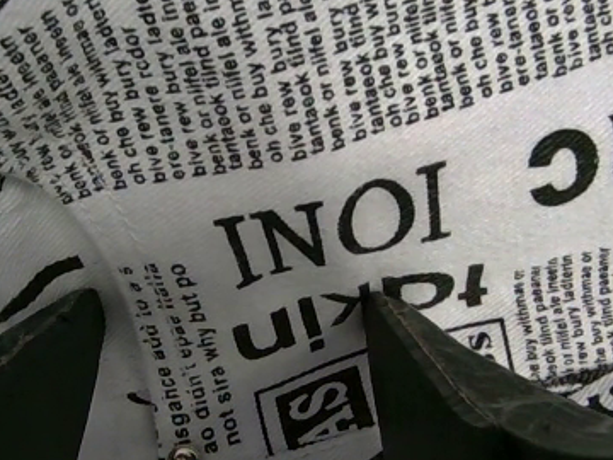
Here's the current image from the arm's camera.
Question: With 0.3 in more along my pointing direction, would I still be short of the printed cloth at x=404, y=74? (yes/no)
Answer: yes

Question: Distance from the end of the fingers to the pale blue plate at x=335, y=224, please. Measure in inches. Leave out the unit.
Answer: not in this picture

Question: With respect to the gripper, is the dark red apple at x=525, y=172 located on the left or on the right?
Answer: no dark red apple visible

